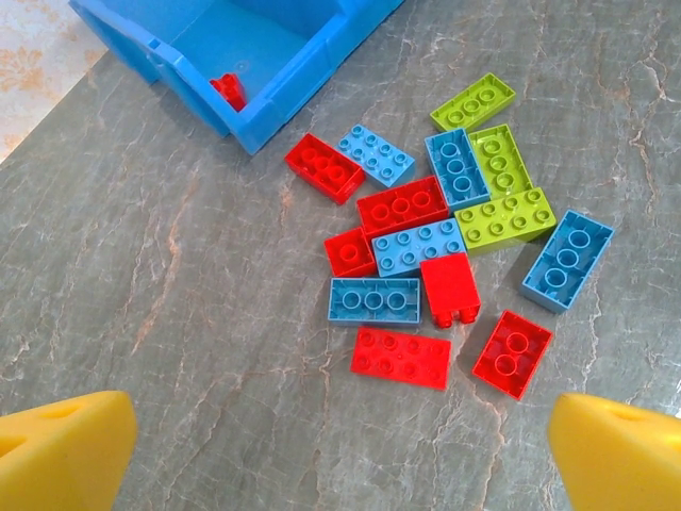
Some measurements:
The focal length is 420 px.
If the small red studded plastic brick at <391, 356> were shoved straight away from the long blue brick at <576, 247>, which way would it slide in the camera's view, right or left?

left

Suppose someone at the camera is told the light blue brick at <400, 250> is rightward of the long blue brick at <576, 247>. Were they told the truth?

no

